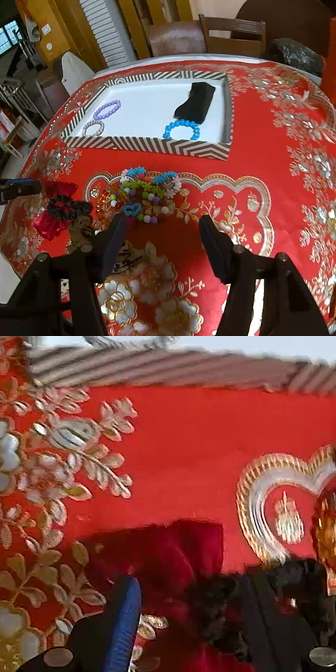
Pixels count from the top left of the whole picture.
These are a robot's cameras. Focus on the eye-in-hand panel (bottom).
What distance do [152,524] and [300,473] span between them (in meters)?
0.09

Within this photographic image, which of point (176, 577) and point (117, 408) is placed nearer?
point (176, 577)

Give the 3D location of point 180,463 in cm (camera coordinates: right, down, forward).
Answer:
(0.6, -2.2, 20.2)

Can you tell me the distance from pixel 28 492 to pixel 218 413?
0.11 m

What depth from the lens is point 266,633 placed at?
0.294ft

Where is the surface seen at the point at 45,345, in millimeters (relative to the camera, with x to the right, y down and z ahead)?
(-75, -94, 207)

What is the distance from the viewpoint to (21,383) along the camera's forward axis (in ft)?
0.67

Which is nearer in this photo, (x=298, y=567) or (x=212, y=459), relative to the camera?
(x=298, y=567)

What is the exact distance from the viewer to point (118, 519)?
189 millimetres

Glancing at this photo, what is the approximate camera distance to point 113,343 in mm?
214

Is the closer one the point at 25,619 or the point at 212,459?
the point at 25,619

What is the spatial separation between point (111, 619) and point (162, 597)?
6.9 cm

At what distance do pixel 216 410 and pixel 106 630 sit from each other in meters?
0.16

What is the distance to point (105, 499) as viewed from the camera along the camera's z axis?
0.628 ft

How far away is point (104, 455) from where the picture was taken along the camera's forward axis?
198 millimetres

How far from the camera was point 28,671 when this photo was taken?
0.07 meters

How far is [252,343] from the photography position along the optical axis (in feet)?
0.76
